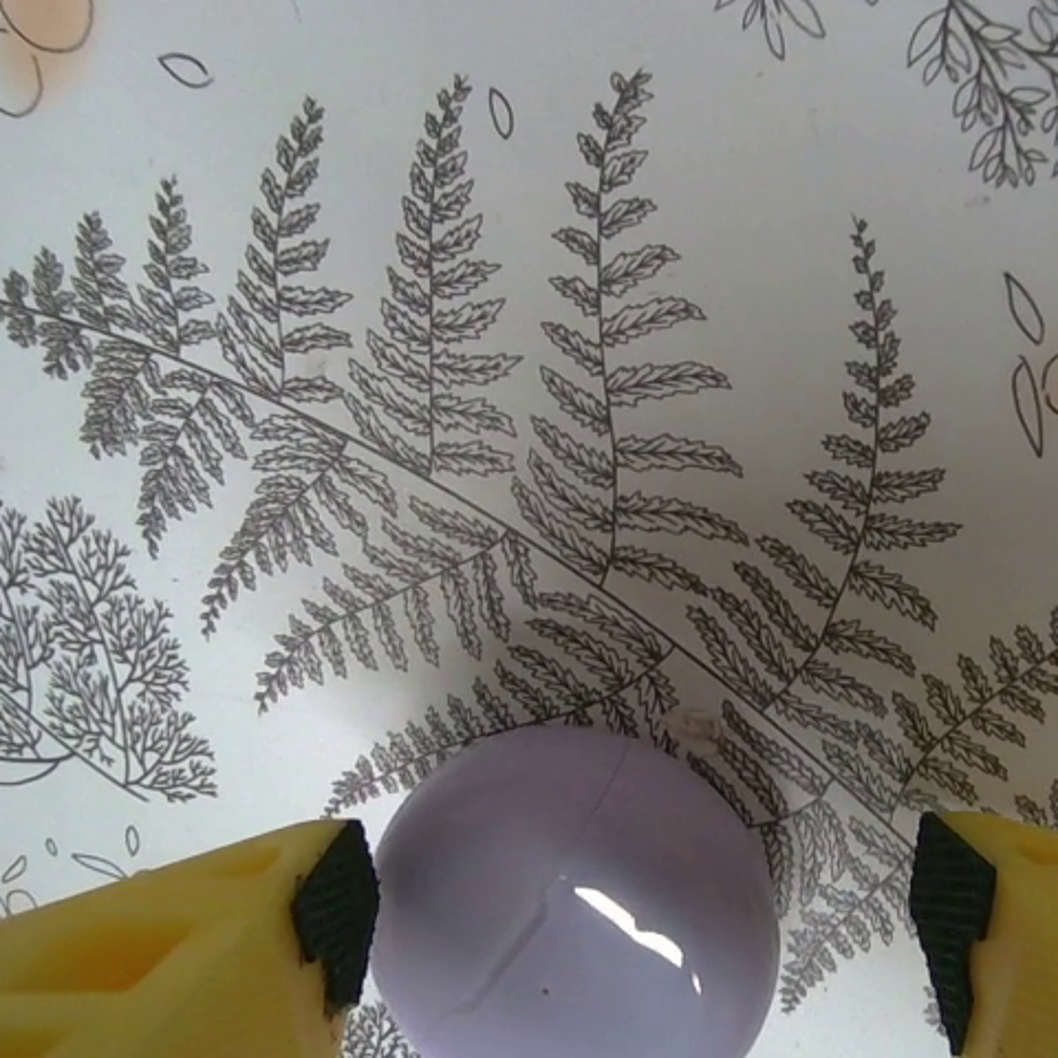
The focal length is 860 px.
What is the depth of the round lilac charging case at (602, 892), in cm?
9.8
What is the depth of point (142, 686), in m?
0.121
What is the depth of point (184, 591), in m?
0.116
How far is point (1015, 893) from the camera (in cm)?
7.3
